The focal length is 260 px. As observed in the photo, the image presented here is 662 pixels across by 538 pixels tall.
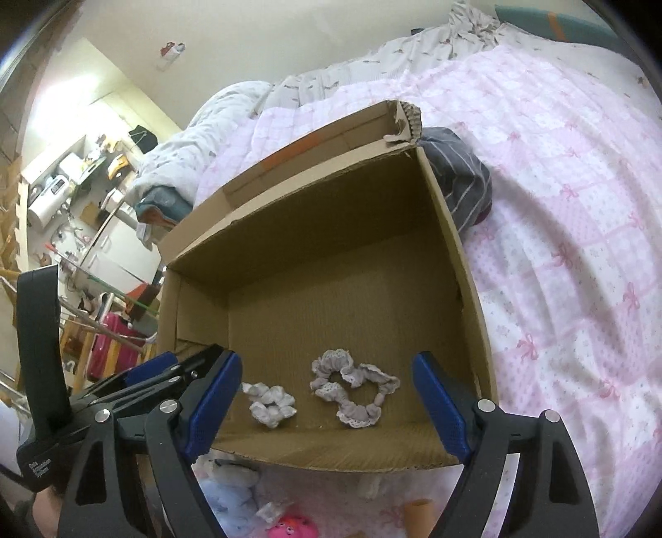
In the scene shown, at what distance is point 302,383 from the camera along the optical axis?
241 millimetres

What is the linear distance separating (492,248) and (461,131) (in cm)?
21.7

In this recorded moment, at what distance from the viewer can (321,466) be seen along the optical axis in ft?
0.382

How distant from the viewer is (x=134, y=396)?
3.72 inches

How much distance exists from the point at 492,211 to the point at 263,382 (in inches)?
12.66

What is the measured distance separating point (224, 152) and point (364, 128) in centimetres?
50.8

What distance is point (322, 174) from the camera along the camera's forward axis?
173mm

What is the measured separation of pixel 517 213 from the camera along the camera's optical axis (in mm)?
209

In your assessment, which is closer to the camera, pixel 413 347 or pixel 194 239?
pixel 413 347

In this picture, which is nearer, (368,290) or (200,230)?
(368,290)

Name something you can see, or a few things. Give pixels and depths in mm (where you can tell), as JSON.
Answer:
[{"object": "blue plush toy", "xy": [232, 493], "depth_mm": 170}, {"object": "lace-trimmed grey scrunchie", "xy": [354, 387]}, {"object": "bed", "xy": [579, 207]}, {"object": "pink duck", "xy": [292, 530]}]

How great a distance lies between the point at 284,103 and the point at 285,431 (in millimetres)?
944

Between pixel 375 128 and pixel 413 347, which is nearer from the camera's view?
pixel 413 347

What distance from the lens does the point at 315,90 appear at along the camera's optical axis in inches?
28.88

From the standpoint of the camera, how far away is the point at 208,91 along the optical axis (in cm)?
114.7

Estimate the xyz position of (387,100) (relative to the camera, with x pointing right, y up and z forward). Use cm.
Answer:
(7.4, 23.8, 25.4)

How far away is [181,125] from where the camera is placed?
4.266ft

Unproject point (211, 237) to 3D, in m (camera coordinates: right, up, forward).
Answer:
(-0.109, 0.046, 0.216)
